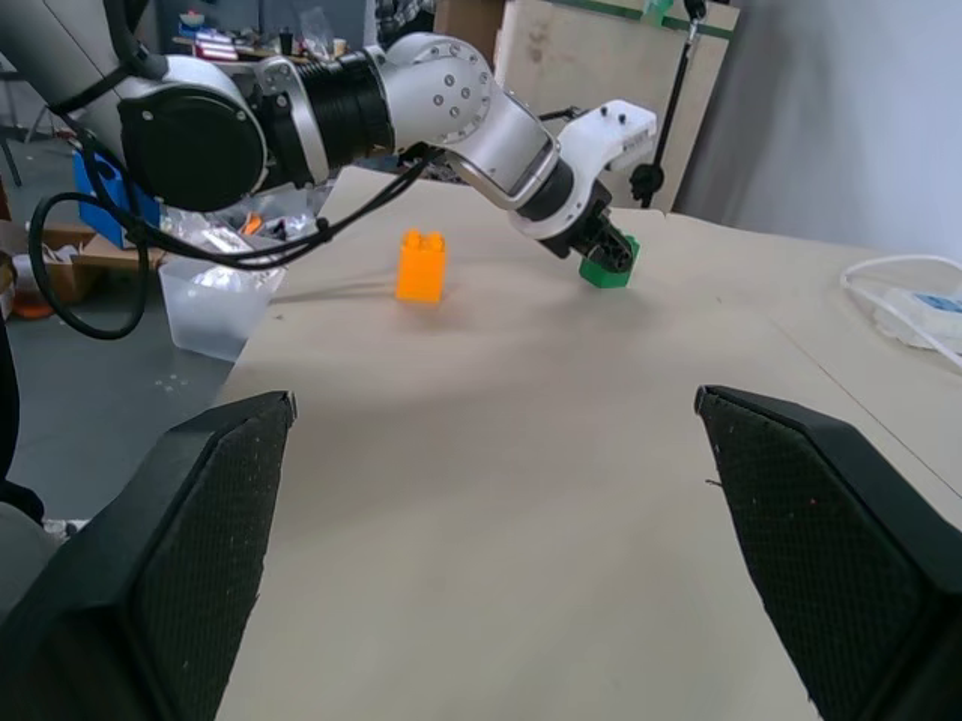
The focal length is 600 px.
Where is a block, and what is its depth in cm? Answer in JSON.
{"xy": [423, 251], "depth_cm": 39.7}
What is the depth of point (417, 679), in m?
0.183
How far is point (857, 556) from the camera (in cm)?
6.5
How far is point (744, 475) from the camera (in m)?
0.090
